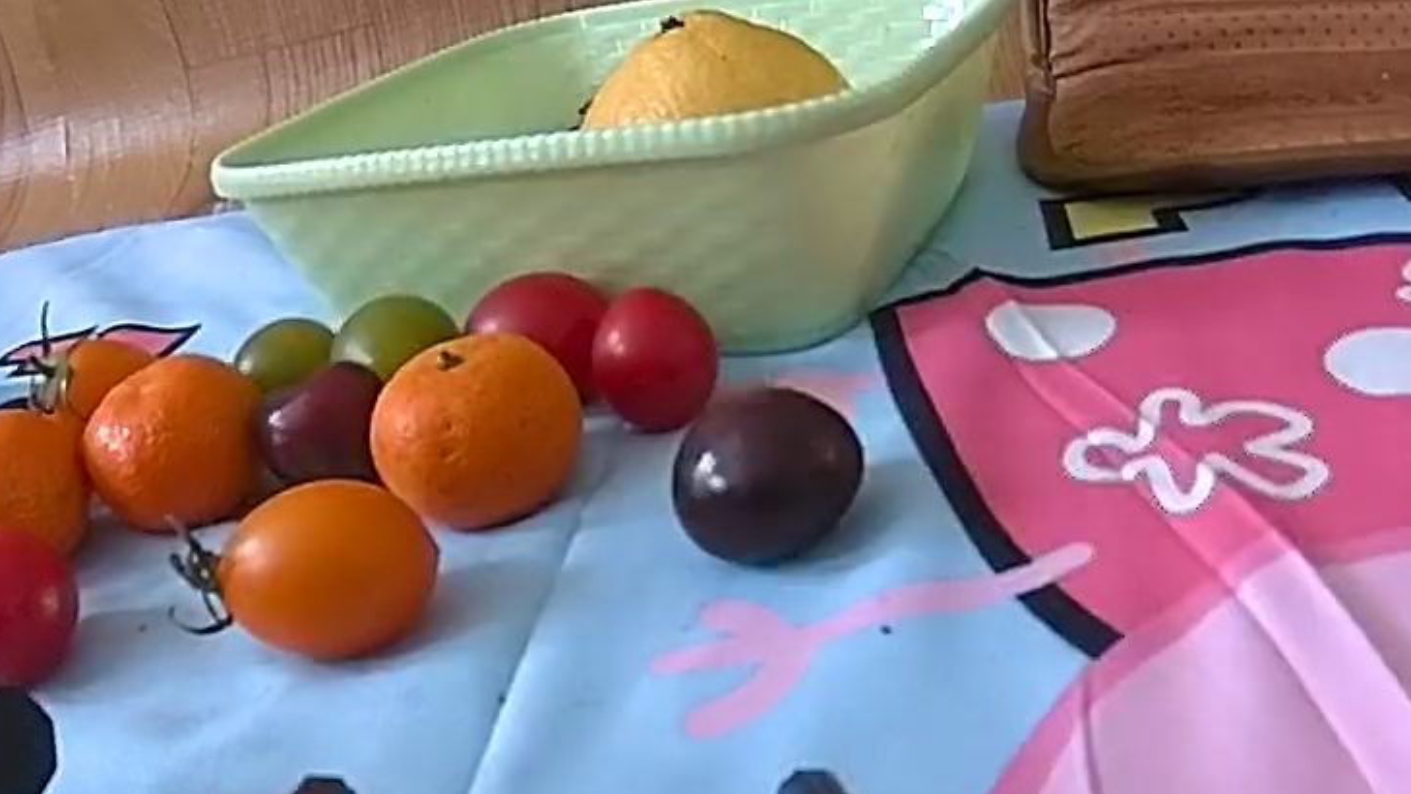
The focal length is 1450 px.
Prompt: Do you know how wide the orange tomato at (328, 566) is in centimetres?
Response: 3.1

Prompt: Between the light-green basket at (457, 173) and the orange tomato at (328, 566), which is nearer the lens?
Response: orange tomato

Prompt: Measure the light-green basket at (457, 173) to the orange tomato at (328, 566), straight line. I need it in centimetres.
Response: 10.2

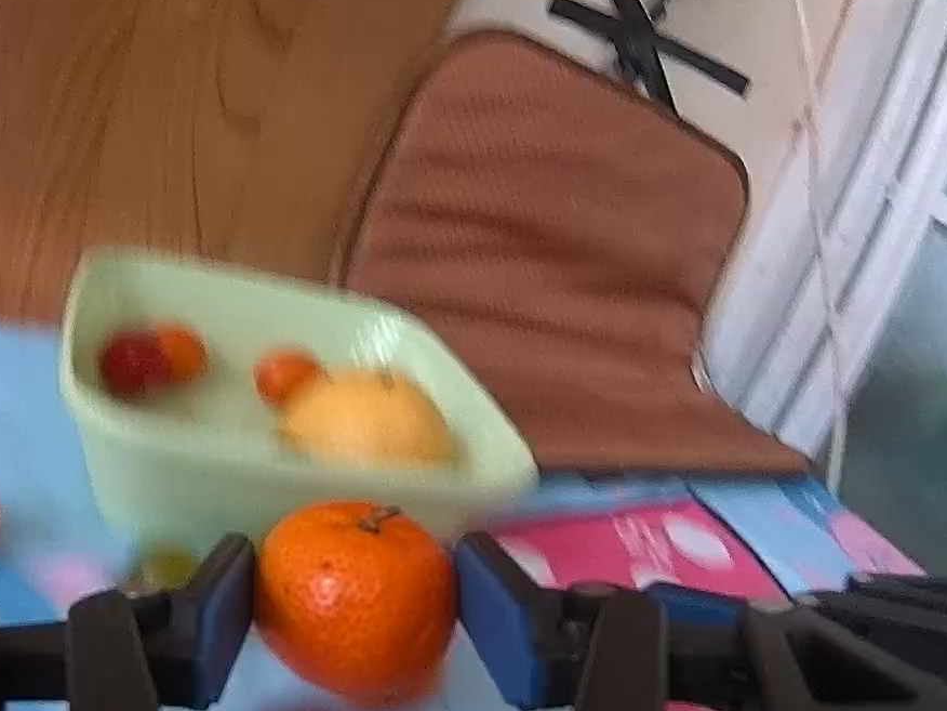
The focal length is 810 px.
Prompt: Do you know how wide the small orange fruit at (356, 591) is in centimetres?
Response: 3.9

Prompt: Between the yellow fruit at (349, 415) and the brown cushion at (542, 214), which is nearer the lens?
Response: yellow fruit

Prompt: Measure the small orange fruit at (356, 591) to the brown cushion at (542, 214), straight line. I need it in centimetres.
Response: 45.3

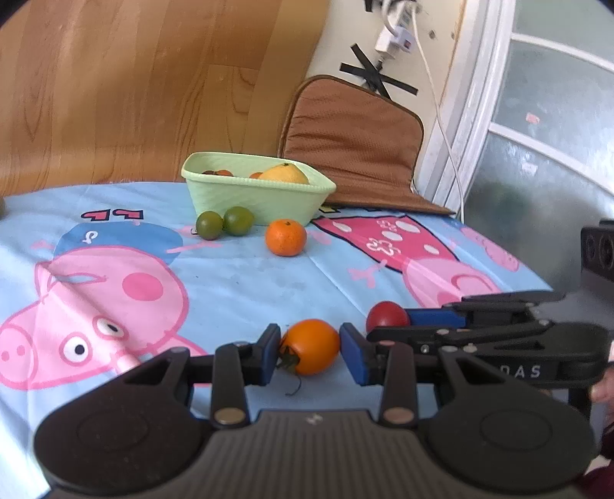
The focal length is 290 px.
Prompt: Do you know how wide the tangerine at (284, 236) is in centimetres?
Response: 3.8

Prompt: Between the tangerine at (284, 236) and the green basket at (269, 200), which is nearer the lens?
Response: tangerine

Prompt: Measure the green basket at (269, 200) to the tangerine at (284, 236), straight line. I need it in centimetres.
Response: 6.2

